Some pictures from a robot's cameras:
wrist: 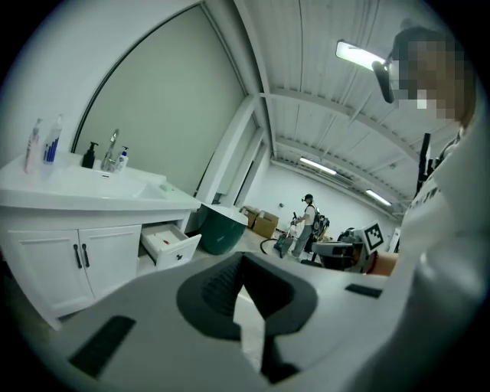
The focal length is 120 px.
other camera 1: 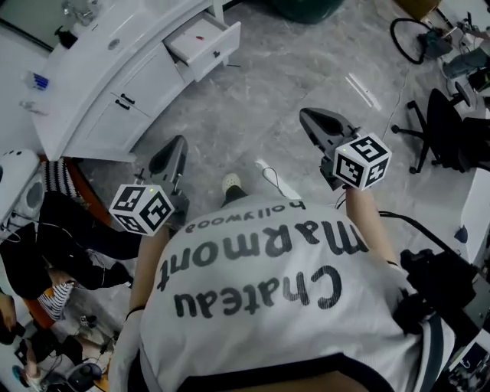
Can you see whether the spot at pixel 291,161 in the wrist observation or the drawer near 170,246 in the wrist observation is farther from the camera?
the spot at pixel 291,161 in the wrist observation
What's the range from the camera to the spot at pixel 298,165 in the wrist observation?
4.20 meters
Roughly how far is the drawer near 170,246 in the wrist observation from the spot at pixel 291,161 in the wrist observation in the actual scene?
4.85 meters
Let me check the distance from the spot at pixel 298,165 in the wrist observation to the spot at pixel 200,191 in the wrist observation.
3.90 meters
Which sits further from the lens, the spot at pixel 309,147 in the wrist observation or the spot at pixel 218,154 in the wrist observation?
the spot at pixel 309,147 in the wrist observation
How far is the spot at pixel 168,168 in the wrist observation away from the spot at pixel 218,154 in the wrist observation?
0.80 meters
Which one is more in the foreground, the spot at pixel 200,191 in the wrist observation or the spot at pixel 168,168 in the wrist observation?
the spot at pixel 168,168 in the wrist observation
